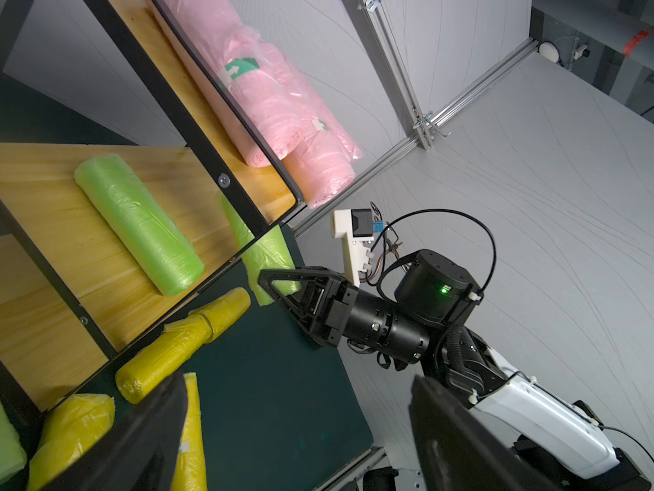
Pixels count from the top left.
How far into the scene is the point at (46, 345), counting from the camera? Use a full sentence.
The point at (46, 345) lies at roughly 28.9 cm from the camera.
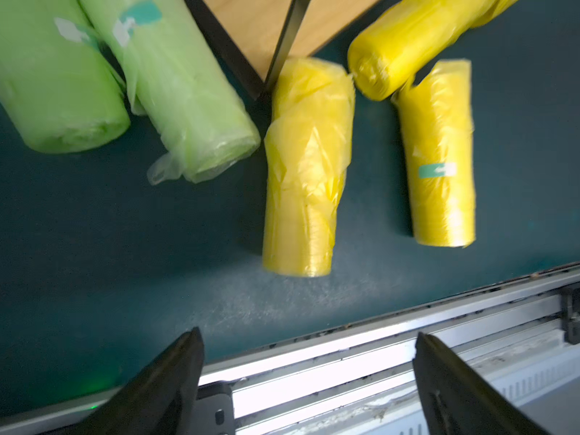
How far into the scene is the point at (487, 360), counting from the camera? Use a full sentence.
The point at (487, 360) lies at roughly 26.1 cm from the camera.
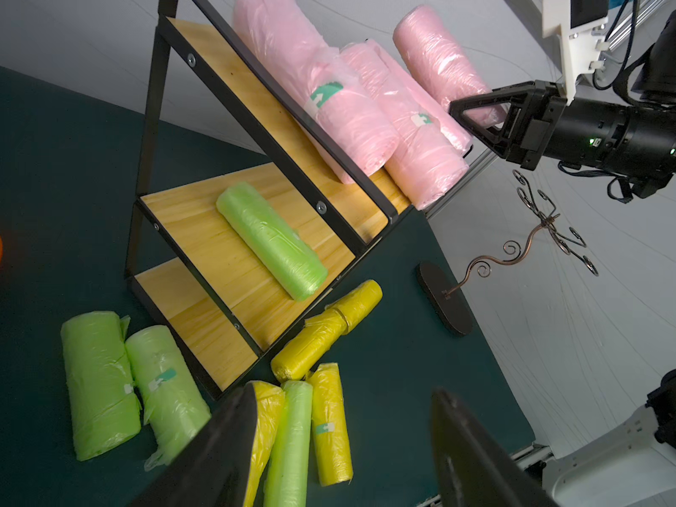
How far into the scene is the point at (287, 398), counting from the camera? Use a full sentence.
The point at (287, 398) lies at roughly 40.1 cm from the camera.
